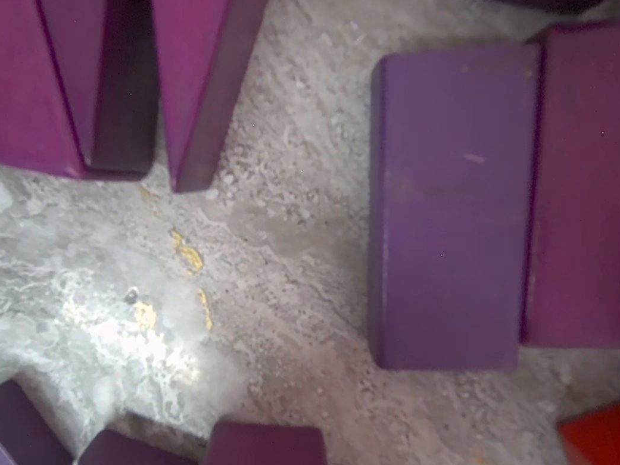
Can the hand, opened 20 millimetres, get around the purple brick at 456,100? No
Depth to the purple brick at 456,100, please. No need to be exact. It's about 77 millimetres away.
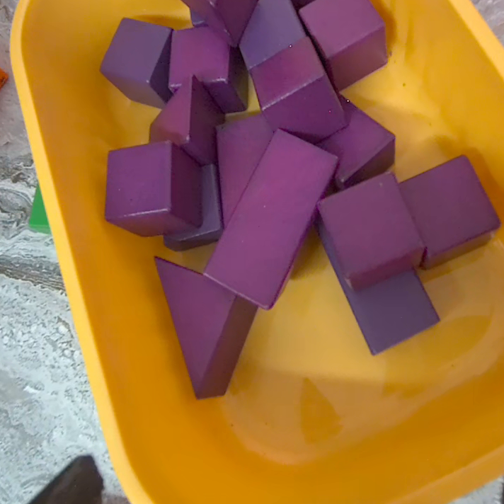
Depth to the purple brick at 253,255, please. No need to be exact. It's about 185 millimetres away.
